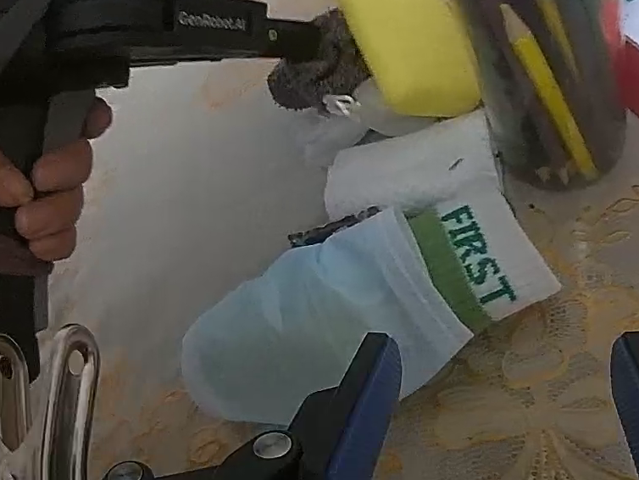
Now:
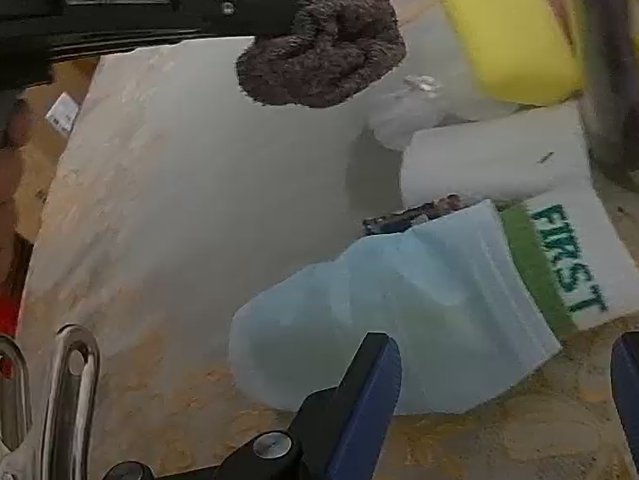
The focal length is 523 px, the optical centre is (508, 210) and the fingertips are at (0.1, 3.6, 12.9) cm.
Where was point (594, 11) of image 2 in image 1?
[478, 24]
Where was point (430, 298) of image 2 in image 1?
[349, 301]
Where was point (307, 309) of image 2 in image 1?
[245, 322]
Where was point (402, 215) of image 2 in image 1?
[325, 228]
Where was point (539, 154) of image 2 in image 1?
[450, 162]
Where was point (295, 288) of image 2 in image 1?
[234, 304]
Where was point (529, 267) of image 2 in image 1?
[439, 265]
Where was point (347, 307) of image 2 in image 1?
[278, 317]
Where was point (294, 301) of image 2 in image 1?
[234, 317]
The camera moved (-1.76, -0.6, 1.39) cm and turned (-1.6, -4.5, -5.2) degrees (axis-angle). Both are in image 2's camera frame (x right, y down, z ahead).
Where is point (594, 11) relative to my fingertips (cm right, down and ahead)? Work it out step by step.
In image 1: (478, 24)
Lens distortion: too large to triangulate
Depth by eye ≈ 14.6 cm
Right of the camera ≈ 2.6 cm
Down from the camera ≈ -5.9 cm
From the fingertips = (right, down, depth) - fingertips = (2.6, -5.9, 14.6) - (0.1, 3.6, 12.9) = (2.5, -9.5, 1.7) cm
Would closing now pinch that exact spot? no
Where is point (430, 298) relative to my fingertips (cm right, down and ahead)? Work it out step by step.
In image 1: (349, 301)
Lens distortion: too large to triangulate
Depth by eye ≈ 14.8 cm
Right of the camera = (x - centre x) · depth / focal length = (430 - 508) · 14.8 / 523 = -2.2 cm
Down from the camera = (y - centre y) · depth / focal length = (298 - 210) · 14.8 / 523 = 2.5 cm
From the fingertips = (right, down, depth) - fingertips = (-2.2, 2.5, 14.8) - (0.1, 3.6, 12.9) = (-2.3, -1.1, 1.9) cm
Would closing now pinch that exact spot? no
